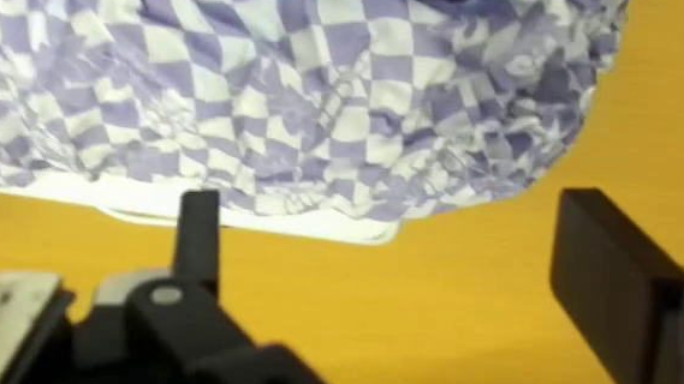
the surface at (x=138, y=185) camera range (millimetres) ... 413
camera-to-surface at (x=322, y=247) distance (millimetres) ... 666
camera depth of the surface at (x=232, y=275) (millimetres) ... 690
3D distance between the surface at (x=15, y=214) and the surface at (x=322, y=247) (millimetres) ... 240
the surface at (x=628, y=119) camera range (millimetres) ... 573
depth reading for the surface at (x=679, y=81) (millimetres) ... 554
